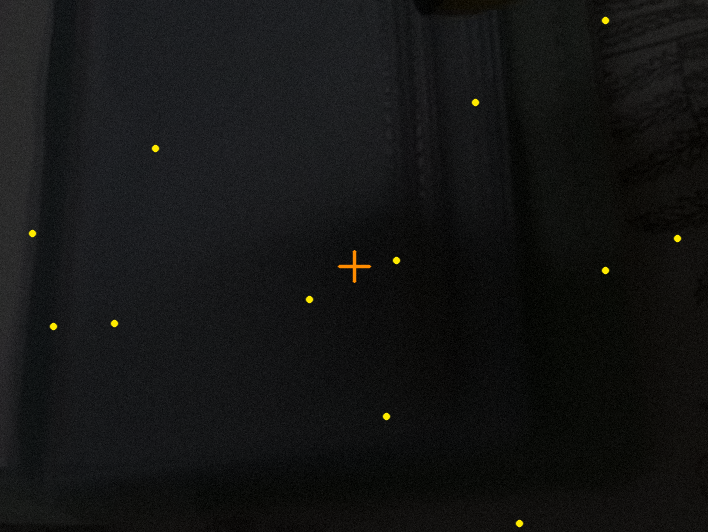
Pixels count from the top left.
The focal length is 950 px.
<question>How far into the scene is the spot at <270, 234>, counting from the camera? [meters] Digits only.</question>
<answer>0.117</answer>
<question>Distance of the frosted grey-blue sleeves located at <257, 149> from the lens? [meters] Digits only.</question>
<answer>0.122</answer>
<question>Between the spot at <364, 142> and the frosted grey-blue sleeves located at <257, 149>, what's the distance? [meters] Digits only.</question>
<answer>0.015</answer>
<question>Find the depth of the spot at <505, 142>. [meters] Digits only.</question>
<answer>0.120</answer>
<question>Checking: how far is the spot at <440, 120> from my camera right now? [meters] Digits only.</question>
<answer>0.117</answer>
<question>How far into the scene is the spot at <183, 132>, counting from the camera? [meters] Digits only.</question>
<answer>0.130</answer>
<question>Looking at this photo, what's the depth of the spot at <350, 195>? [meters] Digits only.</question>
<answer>0.113</answer>
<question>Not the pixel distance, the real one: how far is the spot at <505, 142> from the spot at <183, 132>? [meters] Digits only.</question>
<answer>0.043</answer>
